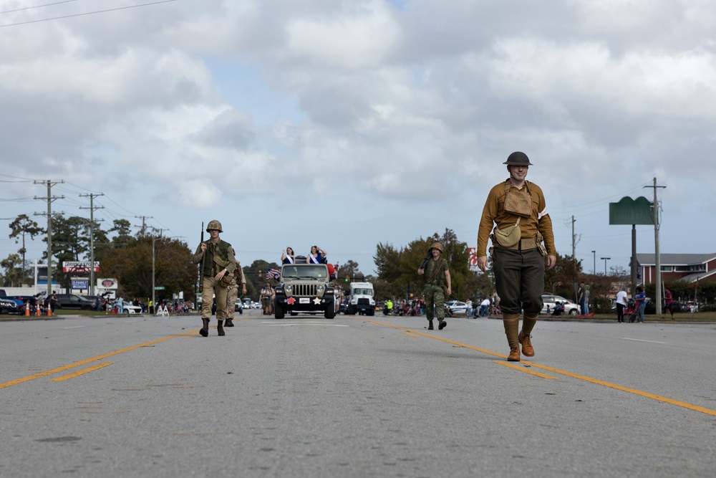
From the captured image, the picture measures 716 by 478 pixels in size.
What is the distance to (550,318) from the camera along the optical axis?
143 feet

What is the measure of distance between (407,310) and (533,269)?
64898 millimetres

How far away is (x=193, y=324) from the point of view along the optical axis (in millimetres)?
25359

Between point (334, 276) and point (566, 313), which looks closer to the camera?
point (334, 276)

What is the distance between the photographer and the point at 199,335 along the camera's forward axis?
16.8m

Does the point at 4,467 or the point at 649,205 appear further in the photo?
the point at 649,205

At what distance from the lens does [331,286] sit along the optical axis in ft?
108

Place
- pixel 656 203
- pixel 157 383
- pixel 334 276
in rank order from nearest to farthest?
pixel 157 383 < pixel 334 276 < pixel 656 203

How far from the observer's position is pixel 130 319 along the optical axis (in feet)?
128

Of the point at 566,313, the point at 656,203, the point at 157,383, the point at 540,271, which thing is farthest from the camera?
the point at 566,313

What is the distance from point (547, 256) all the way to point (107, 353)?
5.88m

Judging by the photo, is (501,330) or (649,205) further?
(649,205)

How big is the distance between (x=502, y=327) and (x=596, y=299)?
31834mm

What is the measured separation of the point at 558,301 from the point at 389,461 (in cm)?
5743

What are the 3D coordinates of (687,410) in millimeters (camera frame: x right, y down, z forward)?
(2376, 1233, 6352)

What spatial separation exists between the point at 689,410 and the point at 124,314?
211 feet

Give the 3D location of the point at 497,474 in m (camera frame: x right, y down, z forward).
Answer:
(0.66, 1.11, 4.15)

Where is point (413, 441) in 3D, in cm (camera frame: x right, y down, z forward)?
(31, 114, 496)

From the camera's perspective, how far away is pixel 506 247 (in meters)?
10.2

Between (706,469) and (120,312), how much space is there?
66.8 m

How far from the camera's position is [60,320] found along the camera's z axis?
1561 inches

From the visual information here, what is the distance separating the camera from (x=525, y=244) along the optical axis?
33.4 ft

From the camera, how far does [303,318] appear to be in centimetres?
3234
